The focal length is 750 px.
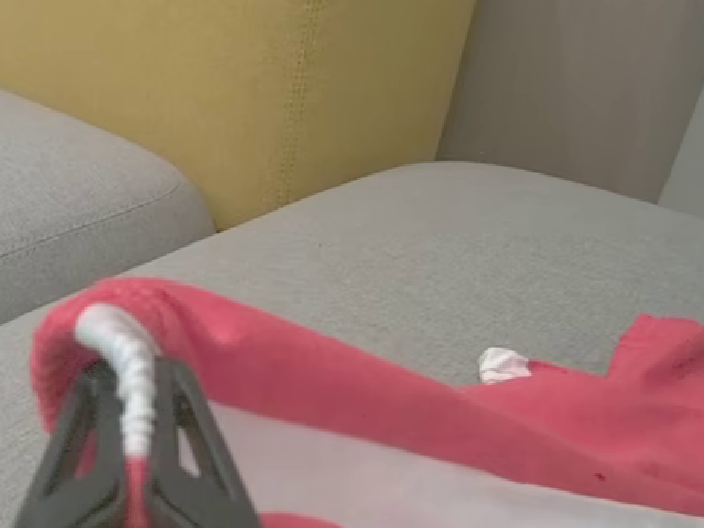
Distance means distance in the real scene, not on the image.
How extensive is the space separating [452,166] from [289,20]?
19.0 cm

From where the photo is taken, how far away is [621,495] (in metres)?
0.214

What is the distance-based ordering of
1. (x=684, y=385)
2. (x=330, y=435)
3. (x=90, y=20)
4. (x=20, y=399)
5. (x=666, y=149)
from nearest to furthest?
(x=330, y=435) < (x=20, y=399) < (x=684, y=385) < (x=90, y=20) < (x=666, y=149)

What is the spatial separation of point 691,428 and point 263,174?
47.6 centimetres

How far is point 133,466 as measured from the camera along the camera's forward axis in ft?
0.263

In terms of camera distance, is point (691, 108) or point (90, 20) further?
point (691, 108)

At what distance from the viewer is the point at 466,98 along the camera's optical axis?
36.47 inches

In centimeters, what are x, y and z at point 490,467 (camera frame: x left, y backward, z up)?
(-2.9, -17.3, -4.5)

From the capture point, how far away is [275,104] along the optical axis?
0.682 m

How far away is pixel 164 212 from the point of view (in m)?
0.631

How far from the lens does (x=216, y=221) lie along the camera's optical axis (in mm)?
742

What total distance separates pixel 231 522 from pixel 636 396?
0.260m

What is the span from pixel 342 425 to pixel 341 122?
59.4cm

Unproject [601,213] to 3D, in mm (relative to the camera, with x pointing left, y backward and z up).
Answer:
(-171, -601, 34)

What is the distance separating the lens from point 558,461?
191mm

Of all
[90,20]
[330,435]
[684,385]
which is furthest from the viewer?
[90,20]

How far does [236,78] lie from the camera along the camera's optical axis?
0.682 metres

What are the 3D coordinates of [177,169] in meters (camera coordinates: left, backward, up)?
(0.161, -0.692, 0.090)

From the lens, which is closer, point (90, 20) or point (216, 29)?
point (216, 29)

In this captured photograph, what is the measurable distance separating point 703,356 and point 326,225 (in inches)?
9.13

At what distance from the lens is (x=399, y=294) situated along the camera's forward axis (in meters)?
0.420

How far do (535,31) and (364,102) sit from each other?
0.796ft

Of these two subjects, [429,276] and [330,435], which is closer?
[330,435]
